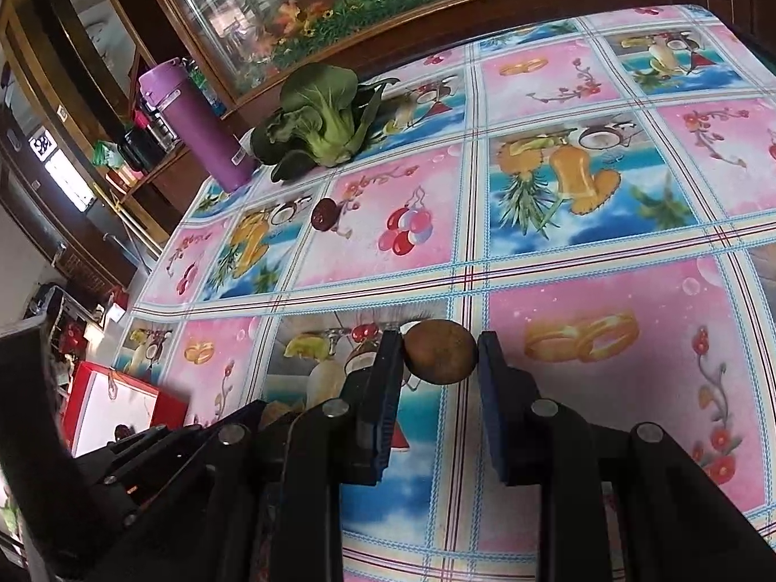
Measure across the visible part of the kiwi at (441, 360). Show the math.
Actual span ≈ 2.4 cm
Opposite edges: (434, 318), (446, 385)
Span in pixels = sqrt((446 - 434)^2 + (385 - 318)^2) = 68 px
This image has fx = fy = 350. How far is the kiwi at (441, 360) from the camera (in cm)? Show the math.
Depth = focal length * actual span / span in pixels = 350 * 2.4 / 68 = 12.4 cm
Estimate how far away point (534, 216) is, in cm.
20.3
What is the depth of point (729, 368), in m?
0.11
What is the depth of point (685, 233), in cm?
15.6
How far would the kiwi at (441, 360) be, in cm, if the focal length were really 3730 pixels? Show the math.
Depth = focal length * actual span / span in pixels = 3730 * 2.4 / 68 = 131.6 cm
